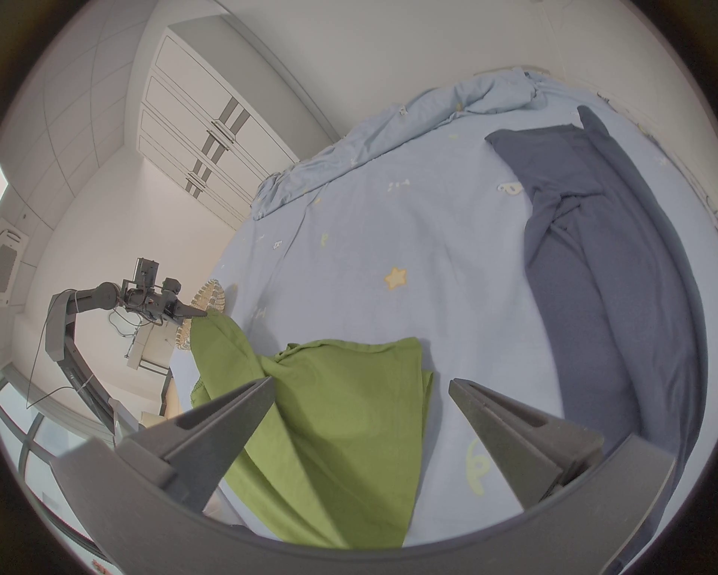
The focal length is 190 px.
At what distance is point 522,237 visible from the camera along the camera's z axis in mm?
187

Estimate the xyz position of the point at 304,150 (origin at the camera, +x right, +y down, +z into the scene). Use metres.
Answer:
(-0.381, -0.975, 1.181)

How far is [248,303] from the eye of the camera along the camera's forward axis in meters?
0.476

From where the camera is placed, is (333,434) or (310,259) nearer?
(333,434)

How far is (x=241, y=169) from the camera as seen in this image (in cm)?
127.4

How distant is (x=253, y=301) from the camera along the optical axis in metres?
0.468

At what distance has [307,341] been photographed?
0.947ft

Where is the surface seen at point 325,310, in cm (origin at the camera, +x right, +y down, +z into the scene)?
(-5.1, 3.6, 30.2)

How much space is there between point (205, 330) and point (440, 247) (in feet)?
1.456

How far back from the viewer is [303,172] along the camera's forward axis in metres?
0.740

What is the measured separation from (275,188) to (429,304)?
1033 millimetres

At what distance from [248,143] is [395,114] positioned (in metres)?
1.153

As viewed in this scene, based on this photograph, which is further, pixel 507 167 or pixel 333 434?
pixel 507 167

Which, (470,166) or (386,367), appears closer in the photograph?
(386,367)

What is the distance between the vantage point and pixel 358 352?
0.218 meters

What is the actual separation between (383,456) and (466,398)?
0.128 m

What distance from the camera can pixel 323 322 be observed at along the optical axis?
0.292m

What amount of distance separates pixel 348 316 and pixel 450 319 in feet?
0.446

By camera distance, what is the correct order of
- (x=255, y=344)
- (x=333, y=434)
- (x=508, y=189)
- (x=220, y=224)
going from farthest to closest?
(x=220, y=224) → (x=255, y=344) → (x=508, y=189) → (x=333, y=434)

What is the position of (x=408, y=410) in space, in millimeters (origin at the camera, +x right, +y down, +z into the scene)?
(46, 111, 155)

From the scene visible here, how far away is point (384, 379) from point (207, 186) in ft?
7.568

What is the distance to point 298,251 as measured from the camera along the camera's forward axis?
462 mm

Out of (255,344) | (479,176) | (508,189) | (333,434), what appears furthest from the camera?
(255,344)
